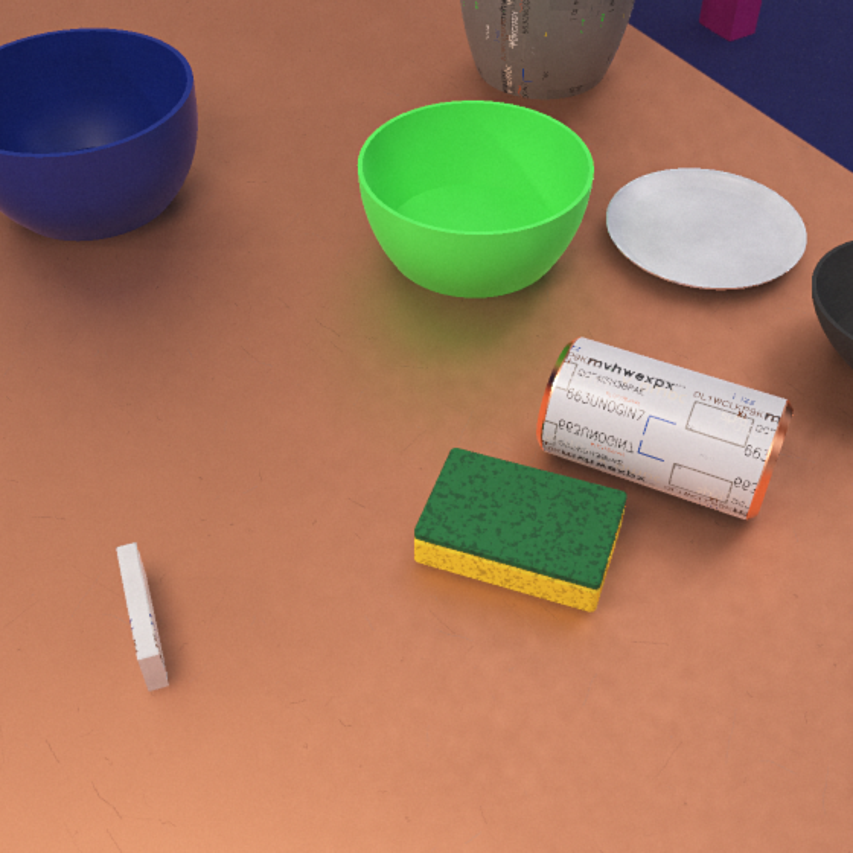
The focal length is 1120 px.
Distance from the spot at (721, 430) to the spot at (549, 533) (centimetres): 10 cm
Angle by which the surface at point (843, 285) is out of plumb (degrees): 33°
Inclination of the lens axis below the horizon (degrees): 47°
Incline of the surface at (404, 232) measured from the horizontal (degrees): 86°
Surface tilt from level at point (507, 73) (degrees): 74°
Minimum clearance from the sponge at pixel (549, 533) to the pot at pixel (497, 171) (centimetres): 14 cm
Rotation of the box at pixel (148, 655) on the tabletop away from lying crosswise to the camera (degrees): 71°
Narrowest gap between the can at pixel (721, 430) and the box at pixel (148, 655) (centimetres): 22 cm
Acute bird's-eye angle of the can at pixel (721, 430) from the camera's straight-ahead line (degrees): 65°
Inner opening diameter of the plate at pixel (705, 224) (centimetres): 13 cm
